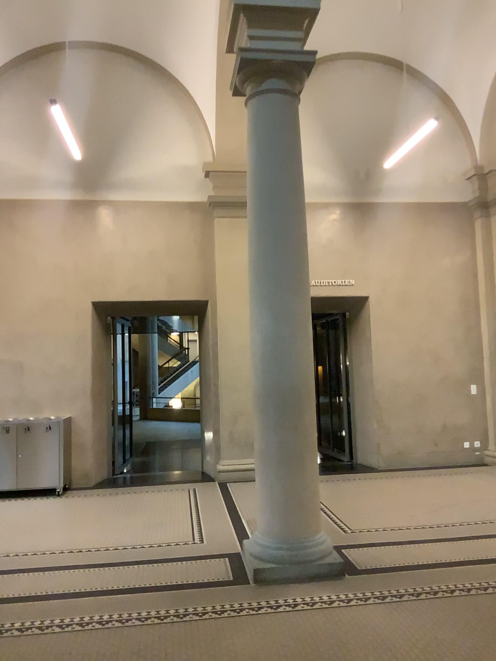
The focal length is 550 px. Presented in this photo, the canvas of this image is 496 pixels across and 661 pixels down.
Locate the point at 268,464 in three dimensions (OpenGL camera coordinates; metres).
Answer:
(0.18, -1.14, -4.42)

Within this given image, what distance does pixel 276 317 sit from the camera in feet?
14.6

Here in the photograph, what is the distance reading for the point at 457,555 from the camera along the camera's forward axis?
14.6ft

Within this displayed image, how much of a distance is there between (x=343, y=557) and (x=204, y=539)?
50.6 inches

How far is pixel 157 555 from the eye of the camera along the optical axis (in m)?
4.61

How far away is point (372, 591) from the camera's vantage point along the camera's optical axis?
380cm

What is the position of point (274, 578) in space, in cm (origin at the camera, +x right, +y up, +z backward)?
(20, -190, -409)

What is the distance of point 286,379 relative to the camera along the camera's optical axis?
4.38m

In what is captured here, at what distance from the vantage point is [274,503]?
4.36 meters

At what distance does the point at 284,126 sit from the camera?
4.64 meters

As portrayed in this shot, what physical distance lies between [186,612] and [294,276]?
256 centimetres

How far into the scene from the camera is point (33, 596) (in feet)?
12.5

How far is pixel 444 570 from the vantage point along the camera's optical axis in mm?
4164

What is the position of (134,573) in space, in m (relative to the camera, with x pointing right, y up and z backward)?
(-0.87, -1.93, -4.24)
